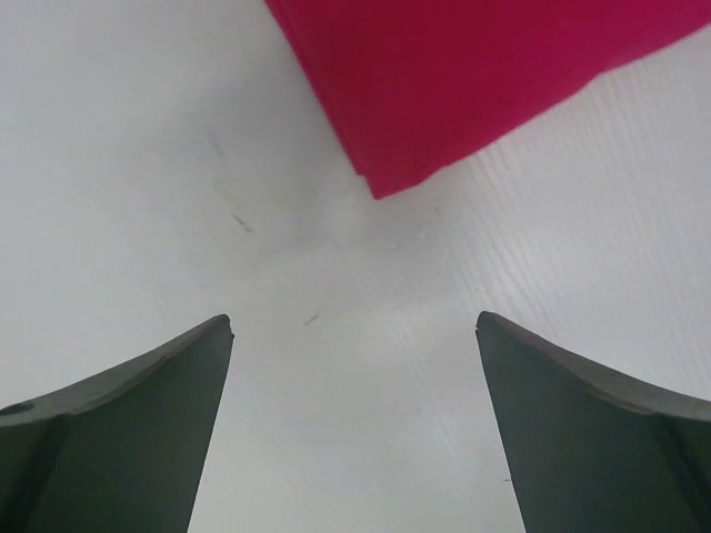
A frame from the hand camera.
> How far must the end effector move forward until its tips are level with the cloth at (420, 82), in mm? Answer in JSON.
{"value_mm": 114}
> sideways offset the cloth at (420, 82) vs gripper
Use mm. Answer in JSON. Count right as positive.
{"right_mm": 31}
